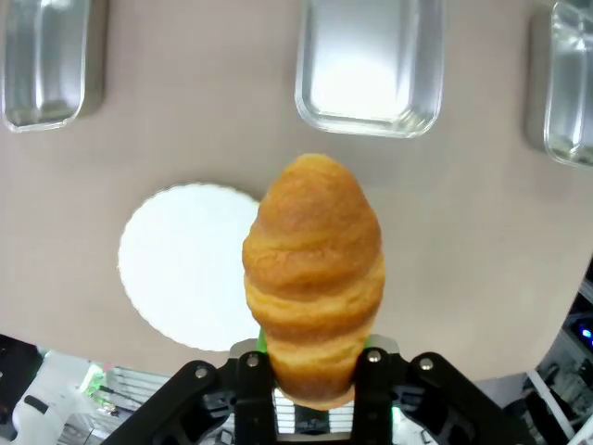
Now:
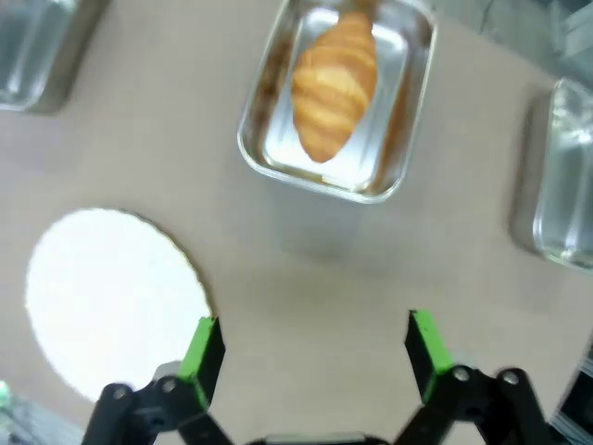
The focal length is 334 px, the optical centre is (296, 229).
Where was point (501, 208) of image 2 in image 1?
[515, 115]
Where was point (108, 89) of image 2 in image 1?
[146, 77]
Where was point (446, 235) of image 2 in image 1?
[472, 144]
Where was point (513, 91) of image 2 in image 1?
[514, 11]
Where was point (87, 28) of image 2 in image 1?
[101, 26]
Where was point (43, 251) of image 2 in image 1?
[128, 236]
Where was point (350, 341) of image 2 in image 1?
[409, 241]
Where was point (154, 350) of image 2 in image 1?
hidden
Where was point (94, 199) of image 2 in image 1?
[164, 177]
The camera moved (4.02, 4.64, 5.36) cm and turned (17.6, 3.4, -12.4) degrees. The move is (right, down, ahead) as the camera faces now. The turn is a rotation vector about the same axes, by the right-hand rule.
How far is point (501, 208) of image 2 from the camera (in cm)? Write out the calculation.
In image 1: (515, 115)
Lens distortion: too large to triangulate
Depth by eye ≈ 29.4 cm
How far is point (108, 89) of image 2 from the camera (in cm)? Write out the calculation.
In image 1: (146, 77)
Lens distortion: too large to triangulate
Depth by eye ≈ 28.1 cm
